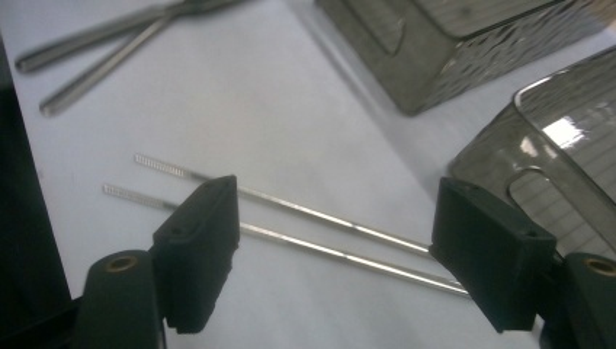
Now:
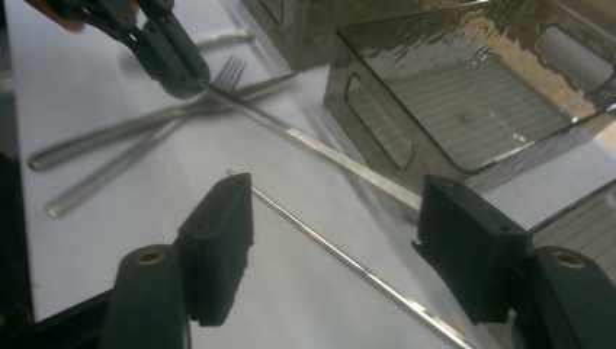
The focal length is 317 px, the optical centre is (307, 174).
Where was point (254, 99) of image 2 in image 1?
[239, 1]
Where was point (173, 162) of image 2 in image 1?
[160, 63]
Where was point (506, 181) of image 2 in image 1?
[505, 72]
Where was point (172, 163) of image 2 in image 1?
[159, 64]
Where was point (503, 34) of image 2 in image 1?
out of view
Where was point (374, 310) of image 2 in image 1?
[364, 193]
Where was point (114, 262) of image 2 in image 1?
[110, 155]
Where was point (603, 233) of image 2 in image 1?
[603, 121]
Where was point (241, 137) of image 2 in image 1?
[229, 37]
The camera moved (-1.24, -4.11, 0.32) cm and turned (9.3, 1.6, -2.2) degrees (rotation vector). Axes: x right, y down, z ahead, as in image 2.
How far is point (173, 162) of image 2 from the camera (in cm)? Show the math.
Same point in image 1: (160, 63)
Lens distortion: small
Without the rotation = (160, 63) rotated by (-9.3, -1.6, 2.2) degrees = (159, 112)
Disparity in y = 112 - 162 = -50 px
Pixels from centre = 112 - 174 = -62 px
Depth = (focal length · move down - pixels from centre · move ahead) / disparity = (317 · (-4.11) - (-62) · 0.32) / (-50) = (-1302.87 - (-19.84)) / (-50) = -1283.03 / (-50) = 25.7 cm
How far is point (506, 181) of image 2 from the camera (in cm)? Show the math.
Same point in image 1: (505, 72)
Lens distortion: small
Without the rotation = (505, 72) rotated by (-9.3, -1.6, 2.2) degrees = (489, 135)
Disparity in y = 135 - 181 = -46 px
Pixels from centre = 135 - 174 = -39 px
Depth = (focal length · move down - pixels from centre · move ahead) / disparity = (317 · (-4.11) - (-39) · 0.32) / (-46) = (-1302.87 - (-12.48)) / (-46) = -1290.39 / (-46) = 28.1 cm
